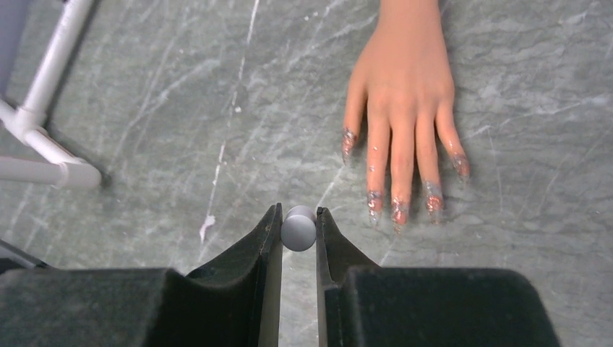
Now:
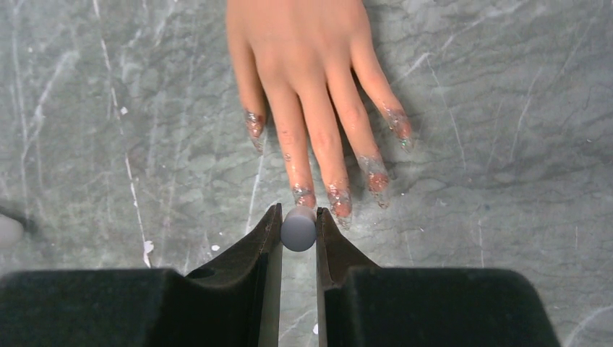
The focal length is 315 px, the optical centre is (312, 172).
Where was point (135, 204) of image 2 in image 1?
[214, 182]
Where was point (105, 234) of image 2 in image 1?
[174, 202]
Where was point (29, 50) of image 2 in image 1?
[181, 51]
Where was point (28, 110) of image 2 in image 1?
[155, 91]
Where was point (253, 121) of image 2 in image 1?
[350, 137]
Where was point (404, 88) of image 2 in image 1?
[466, 145]
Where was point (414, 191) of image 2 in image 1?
[457, 221]
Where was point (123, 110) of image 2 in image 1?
[237, 109]
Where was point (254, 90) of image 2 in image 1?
[358, 117]
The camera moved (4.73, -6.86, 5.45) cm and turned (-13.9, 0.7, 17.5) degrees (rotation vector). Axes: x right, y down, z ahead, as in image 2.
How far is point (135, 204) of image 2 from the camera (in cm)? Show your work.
In image 1: (214, 182)
Lens distortion: small
Without the rotation = (214, 182) rotated by (13.9, -0.7, -17.5) degrees = (205, 136)
Shift in x = 205 - 135 = 70 px
Pixels from centre = 205 - 312 = -107 px
Depth = (focal length * move right - pixels from centre * move ahead) / shift = (315 * 4.73 - (-107) * 5.45) / 70 = (1489.95 - (-583.15)) / 70 = 2073.1 / 70 = 29.6 cm
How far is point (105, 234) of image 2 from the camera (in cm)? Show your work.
In image 1: (174, 202)
Lens distortion: small
Without the rotation = (174, 202) rotated by (13.9, -0.7, -17.5) degrees = (175, 167)
Shift in x = 175 - 105 = 70 px
Pixels from centre = 175 - 312 = -137 px
Depth = (focal length * move right - pixels from centre * move ahead) / shift = (315 * 4.73 - (-137) * 5.45) / 70 = (1489.95 - (-746.65)) / 70 = 2236.6 / 70 = 32.0 cm
